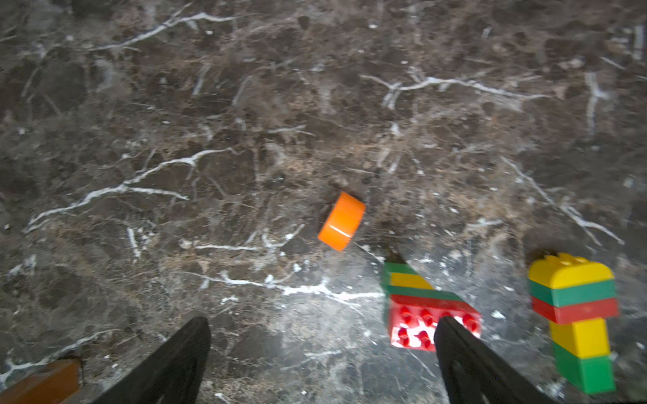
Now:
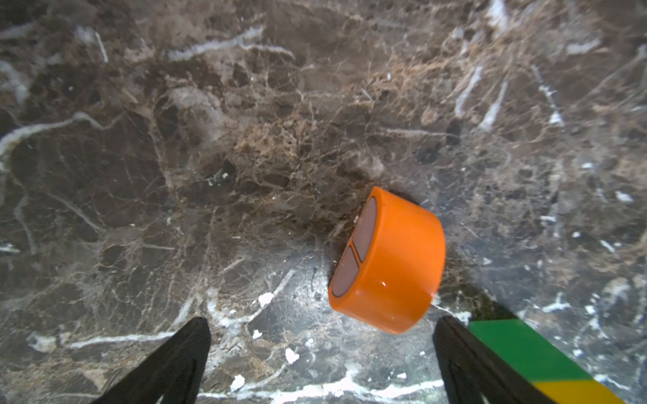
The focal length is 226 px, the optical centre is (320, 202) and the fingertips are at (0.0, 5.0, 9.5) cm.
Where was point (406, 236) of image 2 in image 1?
[347, 207]
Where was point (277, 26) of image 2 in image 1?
[310, 125]
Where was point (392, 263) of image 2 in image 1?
[340, 219]
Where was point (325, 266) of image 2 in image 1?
[317, 224]
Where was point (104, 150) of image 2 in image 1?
[234, 163]
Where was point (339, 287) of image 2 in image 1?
[321, 228]
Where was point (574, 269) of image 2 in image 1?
[433, 242]
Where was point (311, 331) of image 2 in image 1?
[308, 256]
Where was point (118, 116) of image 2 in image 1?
[243, 150]
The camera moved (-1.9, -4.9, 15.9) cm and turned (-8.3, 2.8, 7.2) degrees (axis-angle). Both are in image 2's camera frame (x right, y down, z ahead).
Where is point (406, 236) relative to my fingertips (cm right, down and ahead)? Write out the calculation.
Match in image 1: (347, 207)
Lens distortion: small
Without the rotation = (347, 207) rotated by (8.3, -2.8, -7.2) degrees = (334, 171)
Shift in x = 334 - 406 = -72 px
Pixels from centre = 334 - 320 = 14 px
Depth = (focal length × move right - pixels from centre × move ahead) / shift = (226 × (-1.9) - 14 × 15.9) / (-72) = (-429.4 - 222.6) / (-72) = -652 / (-72) = 9.1 cm
Right of the camera = (x - centre x) × depth / focal length = (406 - 320) × 9.1 / 226 = 3.5 cm
Down from the camera = (y - centre y) × depth / focal length = (236 - 202) × 9.1 / 226 = 1.4 cm
Offset = (right, down, depth) - fingertips = (3.5, 1.4, 9.1) - (0.0, 5.0, 9.5) = (3.5, -3.6, -0.4) cm
Between the fingers? no
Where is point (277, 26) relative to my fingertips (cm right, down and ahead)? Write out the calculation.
Match in image 1: (310, 125)
Lens distortion: small
Without the rotation = (310, 125) rotated by (8.3, -2.8, -7.2) degrees = (286, 89)
Shift in y = 89 - 26 = 63 px
Pixels from centre = 89 - 202 = -113 px
Depth = (focal length × move down - pixels from centre × move ahead) / shift = (226 × (-4.9) - (-113) × 15.9) / 63 = (-1107.4 - (-1796.7)) / 63 = 689.3 / 63 = 10.9 cm
Right of the camera ≈ -2.1 cm
Down from the camera ≈ -8.0 cm
Offset = (right, down, depth) - fingertips = (-2.1, -8.0, 10.9) - (0.0, 5.0, 9.5) = (-2.1, -13.0, 1.4) cm
Between the fingers? no
